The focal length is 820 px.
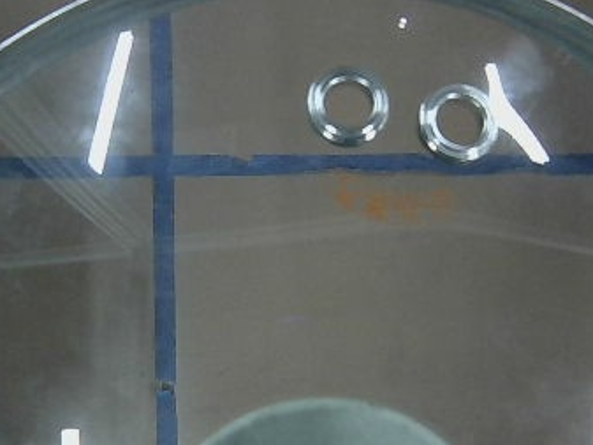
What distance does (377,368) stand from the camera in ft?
1.296

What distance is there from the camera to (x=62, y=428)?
1.275ft

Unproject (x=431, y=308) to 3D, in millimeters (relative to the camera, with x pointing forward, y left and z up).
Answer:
(394, -65, -42)

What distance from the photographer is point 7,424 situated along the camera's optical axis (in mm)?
386

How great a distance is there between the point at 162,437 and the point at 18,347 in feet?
0.268

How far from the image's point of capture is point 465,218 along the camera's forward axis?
39.2cm

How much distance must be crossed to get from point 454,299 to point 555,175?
0.075m

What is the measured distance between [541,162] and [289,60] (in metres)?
0.127

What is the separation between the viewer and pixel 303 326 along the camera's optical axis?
1.285ft

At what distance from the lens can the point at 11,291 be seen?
0.379m

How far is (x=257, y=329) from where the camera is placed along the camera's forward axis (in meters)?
0.391

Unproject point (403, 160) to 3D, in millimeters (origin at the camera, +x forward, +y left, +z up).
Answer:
(388, -50, 29)

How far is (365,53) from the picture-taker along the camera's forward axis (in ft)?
1.230

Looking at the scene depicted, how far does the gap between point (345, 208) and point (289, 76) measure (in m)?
0.066

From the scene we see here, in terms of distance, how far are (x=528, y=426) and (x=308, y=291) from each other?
12.8 centimetres

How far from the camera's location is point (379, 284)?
392 mm

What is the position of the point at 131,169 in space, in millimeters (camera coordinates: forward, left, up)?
(381, 77, 25)

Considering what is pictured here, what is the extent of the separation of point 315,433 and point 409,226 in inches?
9.87
